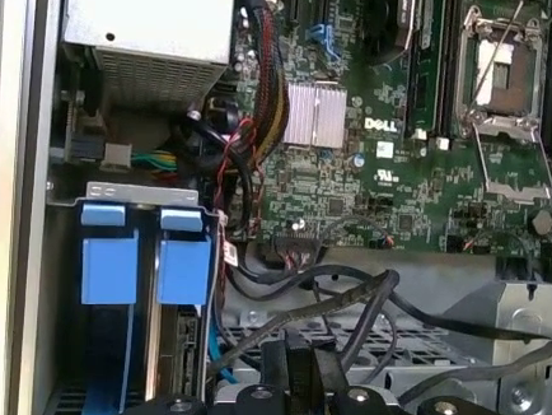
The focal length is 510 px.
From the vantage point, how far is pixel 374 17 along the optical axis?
0.337m

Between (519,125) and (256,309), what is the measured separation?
25.8cm

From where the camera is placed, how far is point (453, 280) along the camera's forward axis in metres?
0.419

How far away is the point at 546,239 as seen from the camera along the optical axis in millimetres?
428

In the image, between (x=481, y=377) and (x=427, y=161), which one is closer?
(x=481, y=377)

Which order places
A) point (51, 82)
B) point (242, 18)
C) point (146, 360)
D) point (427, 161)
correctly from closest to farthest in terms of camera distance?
point (51, 82), point (146, 360), point (242, 18), point (427, 161)

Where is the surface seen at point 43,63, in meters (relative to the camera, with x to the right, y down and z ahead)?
(-0.082, -0.051, 0.173)

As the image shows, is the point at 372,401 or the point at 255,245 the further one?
the point at 255,245

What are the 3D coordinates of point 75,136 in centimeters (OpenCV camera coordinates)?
(-8.3, -2.9, 20.5)

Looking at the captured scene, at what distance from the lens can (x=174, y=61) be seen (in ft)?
0.650

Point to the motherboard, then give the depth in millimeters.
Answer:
[412, 152], 391 millimeters

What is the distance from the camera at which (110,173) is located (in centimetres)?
24.4

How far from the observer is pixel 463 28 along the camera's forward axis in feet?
1.304

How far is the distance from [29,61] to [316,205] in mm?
218

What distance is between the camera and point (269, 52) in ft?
0.917

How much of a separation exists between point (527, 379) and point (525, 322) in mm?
38

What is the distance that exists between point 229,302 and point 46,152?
209 millimetres

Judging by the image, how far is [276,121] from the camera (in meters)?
0.287
